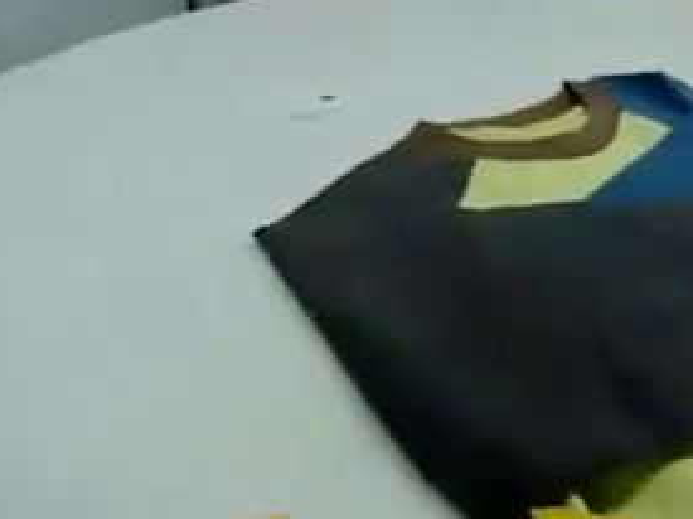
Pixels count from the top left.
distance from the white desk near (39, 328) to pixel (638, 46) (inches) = 21.4
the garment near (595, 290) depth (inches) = 6.8
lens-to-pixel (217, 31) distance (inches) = 24.3
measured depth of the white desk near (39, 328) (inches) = 7.8
